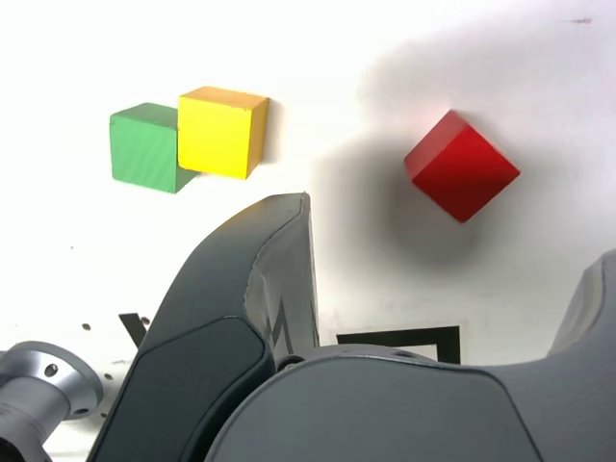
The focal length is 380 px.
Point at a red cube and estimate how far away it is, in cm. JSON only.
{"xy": [454, 166], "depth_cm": 19.5}
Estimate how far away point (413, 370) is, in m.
0.058
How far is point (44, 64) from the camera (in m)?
0.237
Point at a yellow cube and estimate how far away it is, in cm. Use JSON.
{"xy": [221, 122], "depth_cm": 20.0}
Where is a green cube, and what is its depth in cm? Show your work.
Pixel: (141, 130)
Edges: (133, 107), (159, 189)
Span in the image = √((159 − 133)² + (189 − 107)²) = 86 px
Physical span ≈ 5.1 cm
Distance from the camera = focal length × physical span ÷ span in the image = 380 × 5.1 ÷ 86 = 22.5 cm
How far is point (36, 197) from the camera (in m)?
0.287
